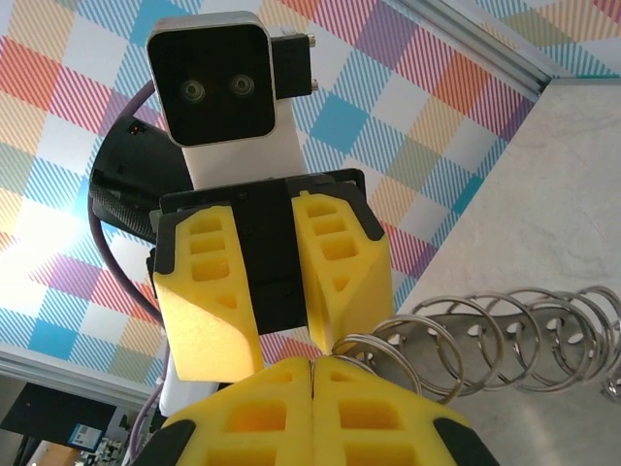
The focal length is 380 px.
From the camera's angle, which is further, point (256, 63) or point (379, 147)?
point (379, 147)

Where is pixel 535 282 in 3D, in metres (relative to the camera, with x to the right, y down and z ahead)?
(0.326, 0.068, 0.538)

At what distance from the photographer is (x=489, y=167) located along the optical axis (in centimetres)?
79.8

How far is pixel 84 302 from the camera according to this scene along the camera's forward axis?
815 millimetres

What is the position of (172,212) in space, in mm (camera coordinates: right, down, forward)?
(-52, -9, 149)

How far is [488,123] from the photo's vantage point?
0.762 meters

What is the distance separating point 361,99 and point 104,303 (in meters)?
0.683

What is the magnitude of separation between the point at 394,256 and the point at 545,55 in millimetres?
460

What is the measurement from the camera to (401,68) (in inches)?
27.77

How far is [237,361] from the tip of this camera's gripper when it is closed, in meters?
0.019

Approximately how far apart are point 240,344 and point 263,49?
0.338ft

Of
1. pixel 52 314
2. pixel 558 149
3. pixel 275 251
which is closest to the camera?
pixel 275 251

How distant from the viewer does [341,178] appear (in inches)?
6.89

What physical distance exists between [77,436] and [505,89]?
127.0 cm

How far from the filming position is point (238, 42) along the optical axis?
0.133 metres

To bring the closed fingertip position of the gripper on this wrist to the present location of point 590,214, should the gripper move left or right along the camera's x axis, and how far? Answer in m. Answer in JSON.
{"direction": "right", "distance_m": 0.378}

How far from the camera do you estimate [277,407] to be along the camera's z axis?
0.071 m

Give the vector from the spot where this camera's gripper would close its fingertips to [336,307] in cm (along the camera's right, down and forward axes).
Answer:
(0.6, -1.7, 0.3)

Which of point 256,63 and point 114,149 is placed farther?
point 114,149

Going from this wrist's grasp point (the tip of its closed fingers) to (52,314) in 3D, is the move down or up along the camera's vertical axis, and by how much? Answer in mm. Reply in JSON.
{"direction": "down", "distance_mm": 137}

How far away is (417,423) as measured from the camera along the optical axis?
6.1 centimetres

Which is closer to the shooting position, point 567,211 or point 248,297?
point 248,297

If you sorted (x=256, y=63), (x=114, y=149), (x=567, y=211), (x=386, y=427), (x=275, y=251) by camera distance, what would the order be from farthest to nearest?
(x=567, y=211) → (x=114, y=149) → (x=275, y=251) → (x=256, y=63) → (x=386, y=427)

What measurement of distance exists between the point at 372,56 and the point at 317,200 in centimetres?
64.3

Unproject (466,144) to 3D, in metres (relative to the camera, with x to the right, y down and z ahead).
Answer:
(0.327, -0.184, 0.773)

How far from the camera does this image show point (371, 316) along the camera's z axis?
10.5 cm

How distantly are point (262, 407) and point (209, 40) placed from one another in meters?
0.119
